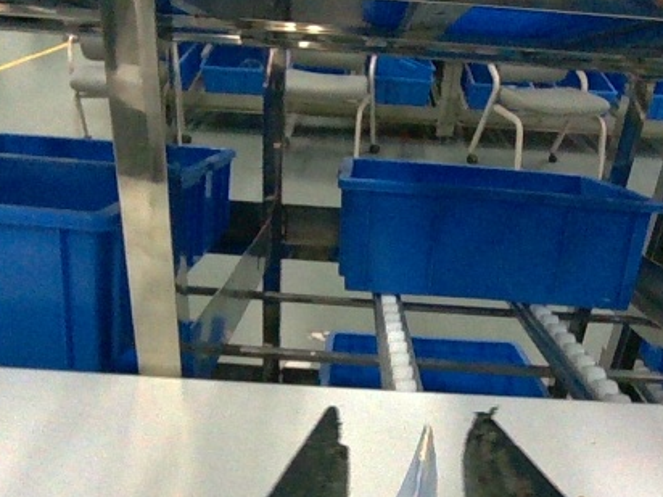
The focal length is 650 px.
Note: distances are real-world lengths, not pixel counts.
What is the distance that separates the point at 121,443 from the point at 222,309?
34.0cm

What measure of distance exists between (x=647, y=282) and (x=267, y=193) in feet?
2.220

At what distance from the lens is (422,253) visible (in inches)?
37.64

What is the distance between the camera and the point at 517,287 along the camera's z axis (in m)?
0.965

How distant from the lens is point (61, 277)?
606mm

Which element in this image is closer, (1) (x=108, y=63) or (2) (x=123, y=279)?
(1) (x=108, y=63)

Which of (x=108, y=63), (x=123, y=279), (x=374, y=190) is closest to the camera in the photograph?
(x=108, y=63)

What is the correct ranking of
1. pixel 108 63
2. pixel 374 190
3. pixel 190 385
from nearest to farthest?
pixel 108 63 → pixel 190 385 → pixel 374 190

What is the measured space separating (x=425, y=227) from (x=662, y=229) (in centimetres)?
51.5

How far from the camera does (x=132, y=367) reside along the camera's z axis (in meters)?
0.683

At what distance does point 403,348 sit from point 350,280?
0.714 feet

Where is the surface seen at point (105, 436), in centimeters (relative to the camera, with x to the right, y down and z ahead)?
(-17.3, 14.5, 49.1)

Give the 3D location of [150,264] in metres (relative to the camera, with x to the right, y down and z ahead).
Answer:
(-0.143, 0.013, 0.515)

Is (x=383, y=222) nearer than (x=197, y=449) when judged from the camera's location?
No

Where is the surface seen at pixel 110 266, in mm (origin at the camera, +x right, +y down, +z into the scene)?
(-211, 18, 623)

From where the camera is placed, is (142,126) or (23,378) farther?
(23,378)

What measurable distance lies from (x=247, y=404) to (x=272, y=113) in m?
0.742

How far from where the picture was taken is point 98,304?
619 mm

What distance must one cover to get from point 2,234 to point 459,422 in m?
0.441

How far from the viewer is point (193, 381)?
0.548 m

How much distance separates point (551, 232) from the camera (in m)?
0.936

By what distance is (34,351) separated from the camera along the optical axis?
24.81 inches

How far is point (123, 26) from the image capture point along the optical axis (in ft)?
1.441
